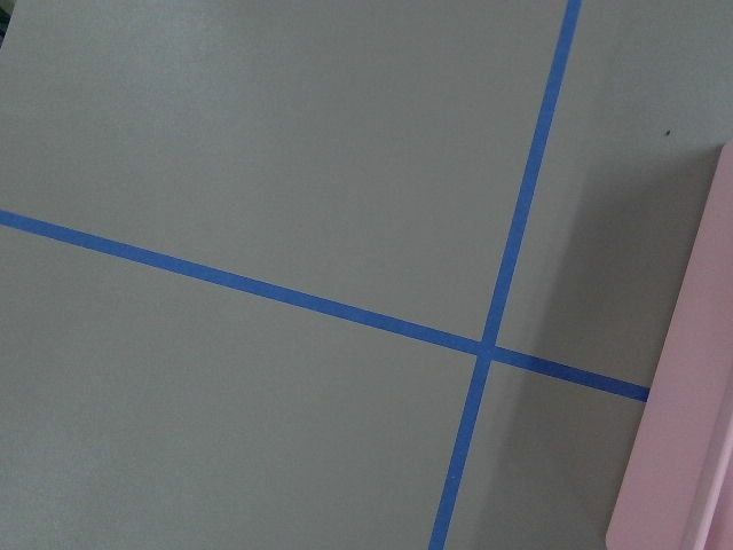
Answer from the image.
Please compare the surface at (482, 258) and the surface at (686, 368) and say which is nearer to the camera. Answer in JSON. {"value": "surface at (686, 368)"}
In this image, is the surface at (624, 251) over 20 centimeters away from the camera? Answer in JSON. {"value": true}
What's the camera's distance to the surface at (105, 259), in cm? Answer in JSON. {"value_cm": 37.5}
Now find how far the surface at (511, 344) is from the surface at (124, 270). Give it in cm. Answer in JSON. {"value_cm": 27.5}
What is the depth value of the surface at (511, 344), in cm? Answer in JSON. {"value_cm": 36.9}
